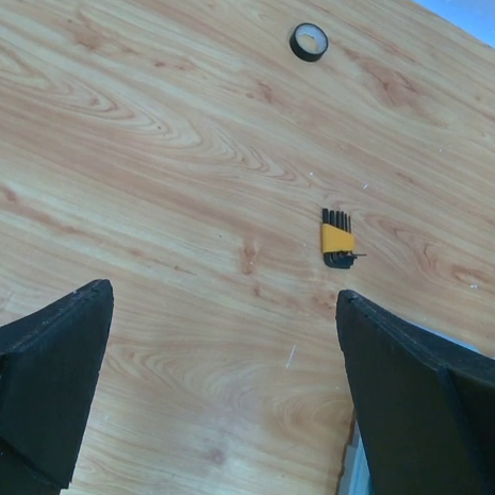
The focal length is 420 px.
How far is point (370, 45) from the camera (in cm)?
50.0
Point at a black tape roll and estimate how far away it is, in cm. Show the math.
Pixel: (309, 43)
Edges: (295, 29), (322, 55)
Span in pixels = sqrt((322 - 295)**2 + (55 - 29)**2) = 37 px
Real span ~ 4.3 cm
Distance from the camera = focal length * real span / span in pixels = 420 * 4.3 / 37 = 48.8 cm
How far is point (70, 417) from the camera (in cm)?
11.3
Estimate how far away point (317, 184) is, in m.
0.429
